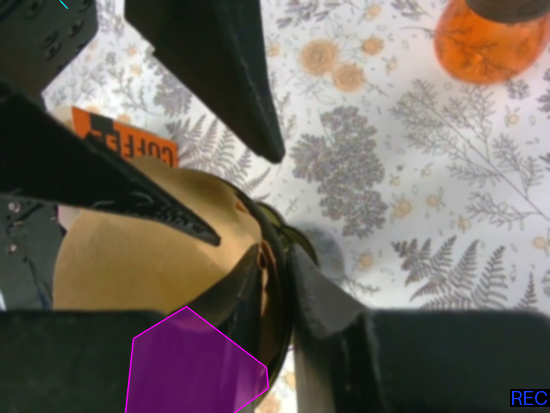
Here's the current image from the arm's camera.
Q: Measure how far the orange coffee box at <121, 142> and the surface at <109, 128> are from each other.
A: The distance is about 1.6 cm.
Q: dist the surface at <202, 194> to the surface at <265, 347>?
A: It comes to 6.3 cm.
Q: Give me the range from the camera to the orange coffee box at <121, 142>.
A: 31.5 cm or so.
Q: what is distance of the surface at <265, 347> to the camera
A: 11.5 cm or so.
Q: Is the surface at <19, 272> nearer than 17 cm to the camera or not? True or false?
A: false
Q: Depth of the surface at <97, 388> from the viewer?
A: Its depth is about 2.9 cm.
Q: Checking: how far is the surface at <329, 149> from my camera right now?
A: That's 33.6 cm.
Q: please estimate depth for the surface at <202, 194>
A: Roughly 13.7 cm from the viewpoint.
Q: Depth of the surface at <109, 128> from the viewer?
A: I'd say 30.5 cm.
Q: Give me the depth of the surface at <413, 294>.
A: 29.7 cm from the camera.
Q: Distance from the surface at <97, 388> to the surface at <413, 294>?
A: ~30.7 cm
